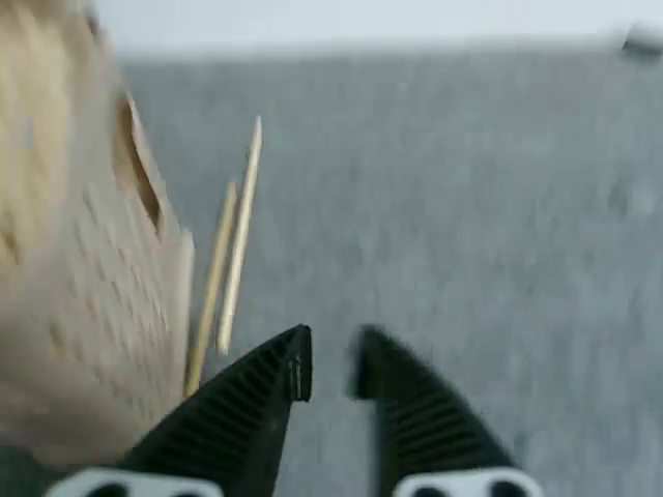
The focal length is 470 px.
Give me the depth of the spot at (175, 474). (Unit: millimeters)

78mm.

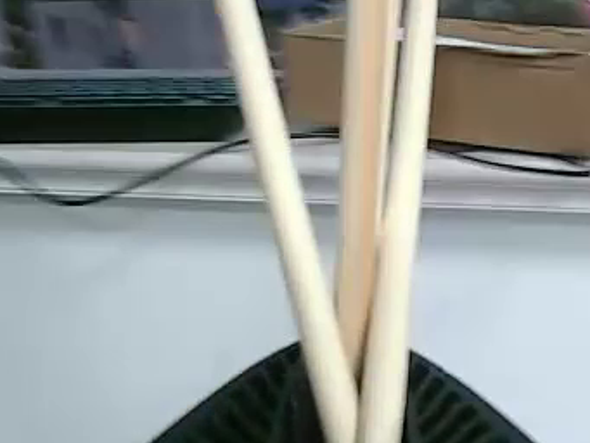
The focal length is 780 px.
Give me the depth of the spot at (111, 92). (Unit: millimeters)

470mm.

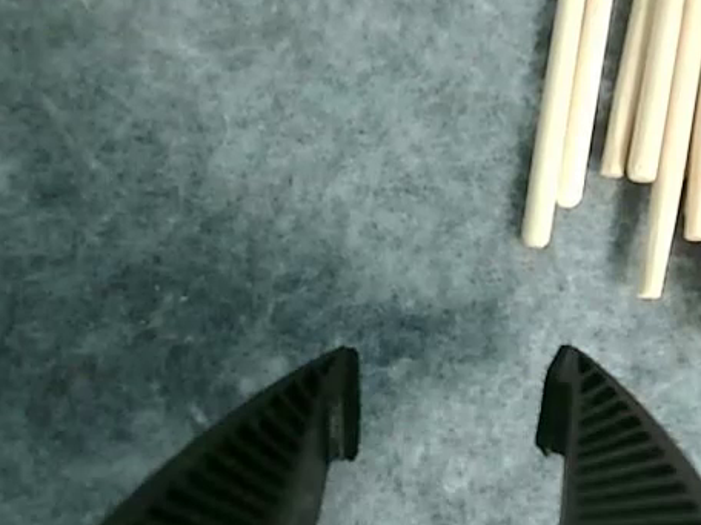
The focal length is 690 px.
Give me the depth of the spot at (680, 51). (Unit: millimeters)

133mm.

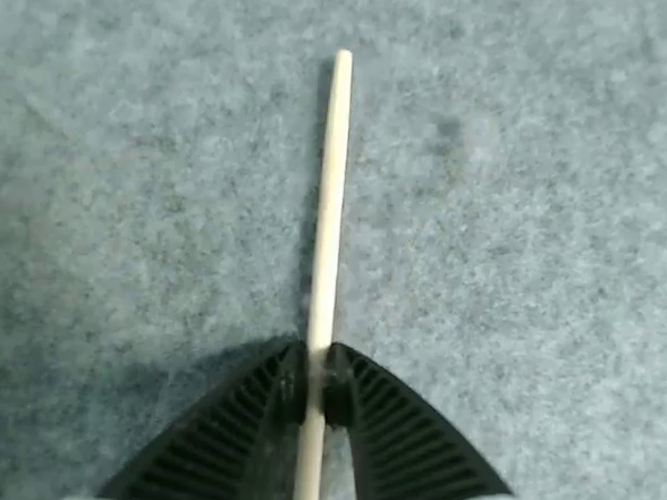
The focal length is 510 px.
Give me the depth of the single wooden chopstick near (332, 178). (Unit: millimeters)

124mm.

